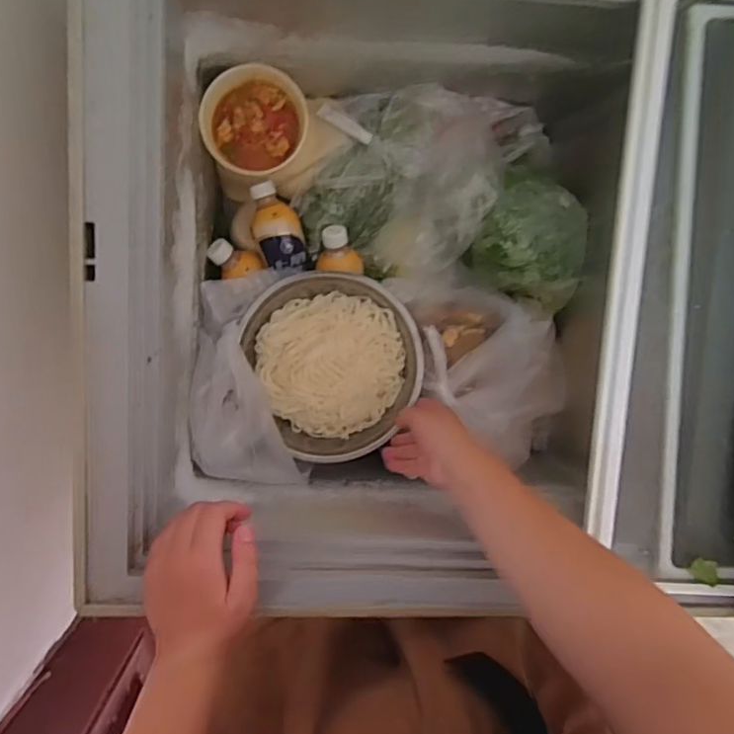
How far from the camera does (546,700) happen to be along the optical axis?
15.88 inches

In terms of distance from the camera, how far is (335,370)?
2.189 ft

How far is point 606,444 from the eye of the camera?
0.490m

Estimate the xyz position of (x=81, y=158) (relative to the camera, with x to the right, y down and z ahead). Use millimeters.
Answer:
(-215, -156, 407)

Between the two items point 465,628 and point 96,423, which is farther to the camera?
point 465,628

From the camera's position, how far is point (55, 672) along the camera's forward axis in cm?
65.6

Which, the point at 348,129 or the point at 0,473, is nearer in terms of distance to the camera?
the point at 0,473

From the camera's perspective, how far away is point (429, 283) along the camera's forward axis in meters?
0.687

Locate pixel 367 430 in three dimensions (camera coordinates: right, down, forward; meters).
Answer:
(-0.002, 0.078, 0.702)

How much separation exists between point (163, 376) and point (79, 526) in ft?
0.453

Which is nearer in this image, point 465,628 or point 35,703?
point 465,628

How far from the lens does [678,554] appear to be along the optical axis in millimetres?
517

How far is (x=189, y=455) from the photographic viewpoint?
62.3 centimetres

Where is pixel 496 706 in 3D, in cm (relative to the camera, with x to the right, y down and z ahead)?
(8.6, 23.2, 39.2)

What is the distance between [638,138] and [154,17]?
401mm

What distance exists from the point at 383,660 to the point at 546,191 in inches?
21.71

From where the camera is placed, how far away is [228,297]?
2.215ft

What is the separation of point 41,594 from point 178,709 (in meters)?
0.338

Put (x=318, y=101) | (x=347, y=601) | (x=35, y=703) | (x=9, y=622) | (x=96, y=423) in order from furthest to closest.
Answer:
(x=318, y=101)
(x=35, y=703)
(x=9, y=622)
(x=347, y=601)
(x=96, y=423)

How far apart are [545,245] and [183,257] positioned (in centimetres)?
41.1

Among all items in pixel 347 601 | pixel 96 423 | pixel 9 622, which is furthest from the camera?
pixel 9 622

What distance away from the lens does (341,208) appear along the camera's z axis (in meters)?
0.720

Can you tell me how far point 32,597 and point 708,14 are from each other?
2.767 feet
